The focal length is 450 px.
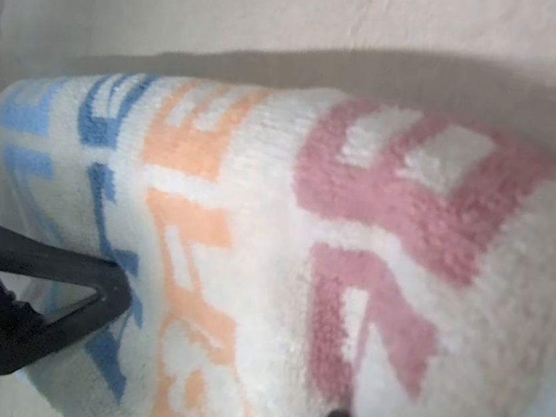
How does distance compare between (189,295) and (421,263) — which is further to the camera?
(189,295)

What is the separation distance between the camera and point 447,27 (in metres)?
0.09

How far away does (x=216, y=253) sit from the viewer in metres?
0.12

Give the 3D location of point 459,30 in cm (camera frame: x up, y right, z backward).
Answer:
(3.3, 3.6, -8.3)

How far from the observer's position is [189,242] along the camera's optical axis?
0.14 m

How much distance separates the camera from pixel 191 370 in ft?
0.49

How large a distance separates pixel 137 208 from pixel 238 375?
60 mm

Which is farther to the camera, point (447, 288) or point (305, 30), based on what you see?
point (305, 30)

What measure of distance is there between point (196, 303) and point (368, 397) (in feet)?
0.24

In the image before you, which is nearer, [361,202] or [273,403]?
[361,202]

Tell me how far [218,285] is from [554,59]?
0.312 feet

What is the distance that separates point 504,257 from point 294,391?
0.06 meters

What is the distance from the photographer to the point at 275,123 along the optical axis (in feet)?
0.33

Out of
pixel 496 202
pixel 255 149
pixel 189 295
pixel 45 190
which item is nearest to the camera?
pixel 496 202

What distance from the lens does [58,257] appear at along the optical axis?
0.19m

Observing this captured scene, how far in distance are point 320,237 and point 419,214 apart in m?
0.03

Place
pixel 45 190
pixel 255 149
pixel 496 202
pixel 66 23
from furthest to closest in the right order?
pixel 66 23
pixel 45 190
pixel 255 149
pixel 496 202

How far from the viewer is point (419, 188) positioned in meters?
0.07

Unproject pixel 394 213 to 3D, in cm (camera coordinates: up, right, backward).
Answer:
(-0.1, 2.0, -7.4)

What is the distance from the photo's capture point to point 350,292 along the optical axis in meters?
0.09

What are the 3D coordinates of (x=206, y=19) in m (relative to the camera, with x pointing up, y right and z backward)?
(0.056, -0.021, -0.150)

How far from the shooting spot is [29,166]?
0.23m
